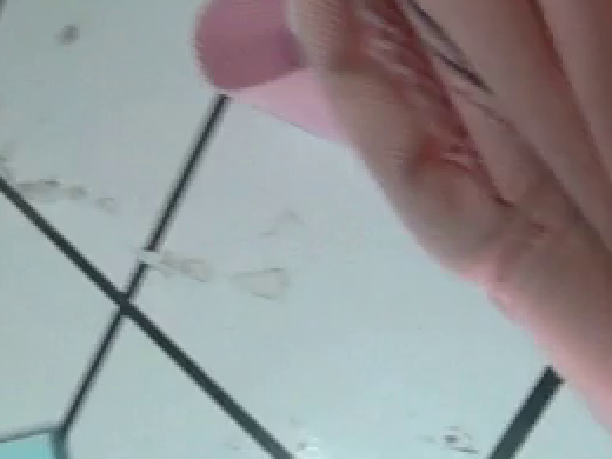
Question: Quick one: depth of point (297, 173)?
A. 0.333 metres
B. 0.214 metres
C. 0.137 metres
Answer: B

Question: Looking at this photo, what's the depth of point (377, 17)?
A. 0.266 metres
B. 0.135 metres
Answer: B

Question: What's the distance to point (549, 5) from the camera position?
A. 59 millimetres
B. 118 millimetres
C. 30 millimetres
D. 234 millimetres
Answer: B

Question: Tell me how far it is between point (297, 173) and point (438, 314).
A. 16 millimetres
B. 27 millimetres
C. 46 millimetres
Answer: C

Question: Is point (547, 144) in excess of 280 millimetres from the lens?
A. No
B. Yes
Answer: A

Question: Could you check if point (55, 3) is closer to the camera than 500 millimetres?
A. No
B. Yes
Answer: B

